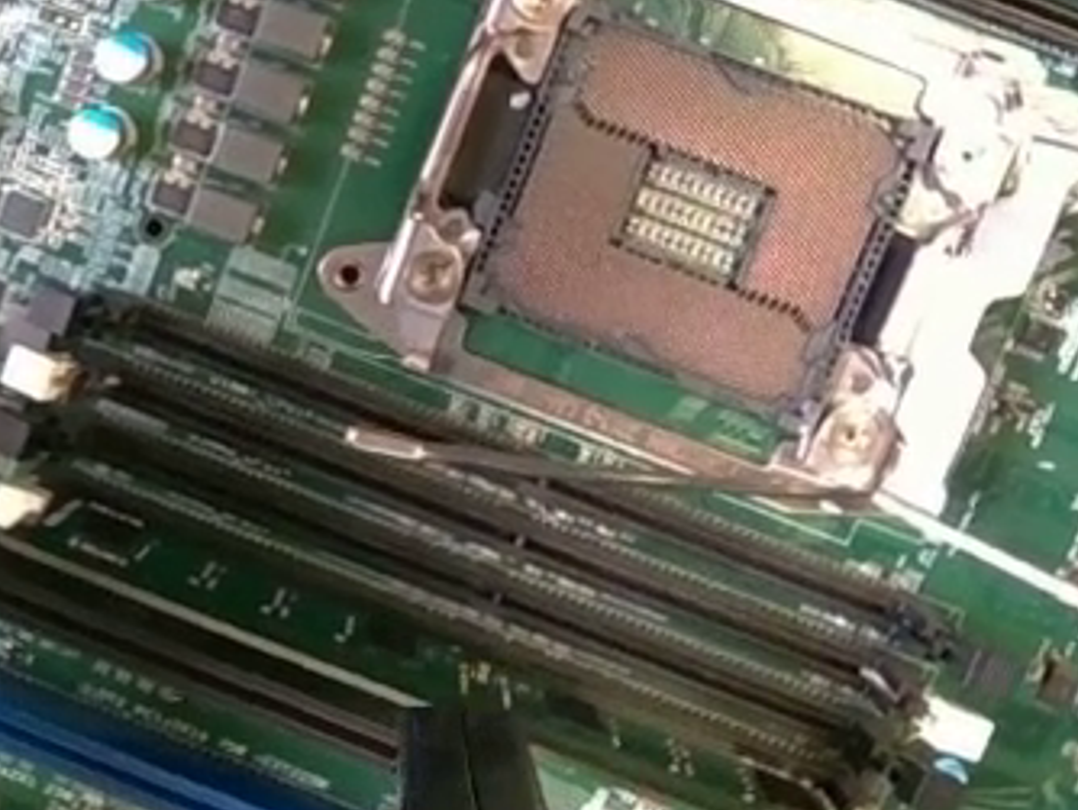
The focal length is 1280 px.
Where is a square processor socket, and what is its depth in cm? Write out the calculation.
Pixel: (689, 227)
Edges: (521, 151), (869, 280)
Apparent size = √((869 - 521)² + (280 - 151)²) = 371 px
True size ≈ 5.8 cm
Depth = focal length × true size / apparent size = 1280 × 5.8 / 371 = 20.0 cm
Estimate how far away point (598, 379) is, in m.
0.204
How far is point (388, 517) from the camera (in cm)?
20.7
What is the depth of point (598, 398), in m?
0.204
